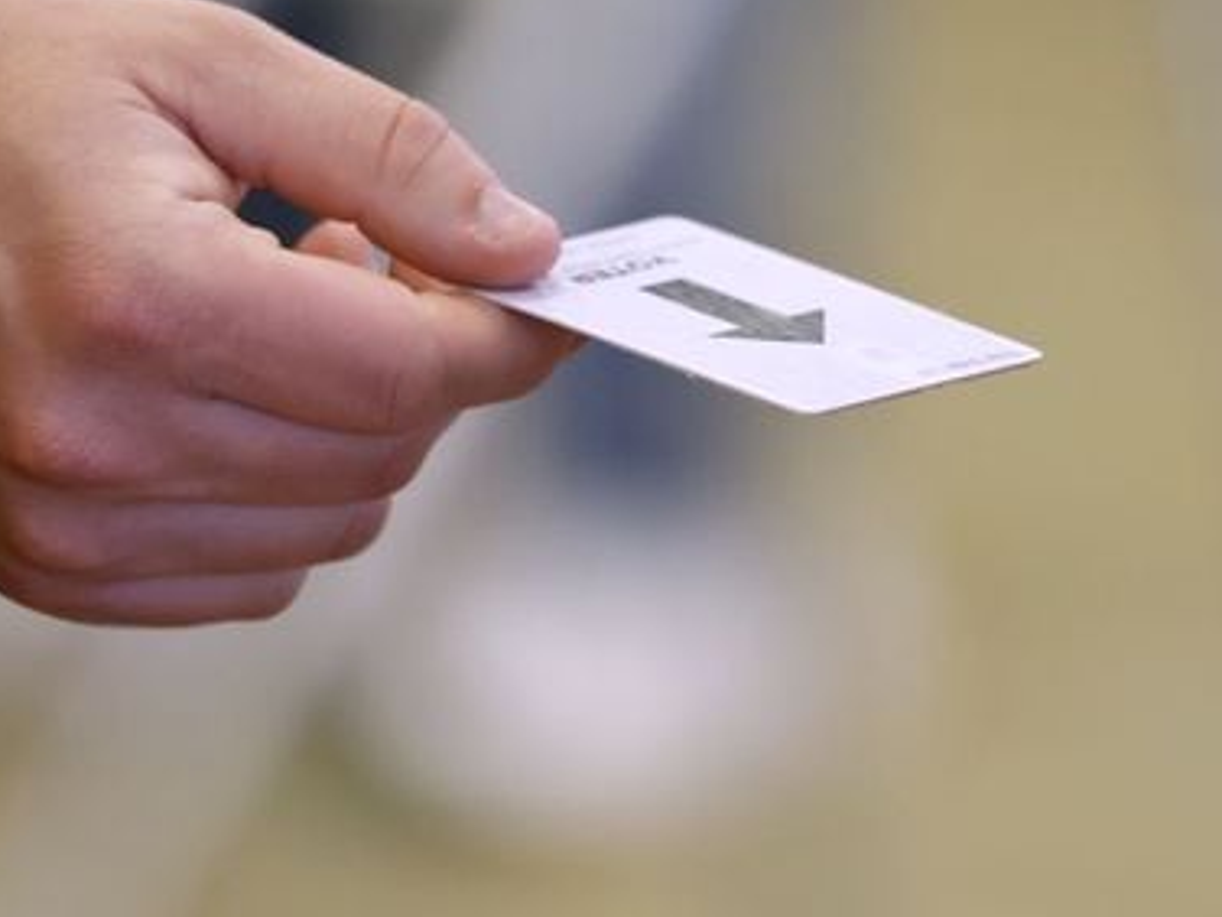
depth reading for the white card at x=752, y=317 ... 79 centimetres
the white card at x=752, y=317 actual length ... 8 centimetres
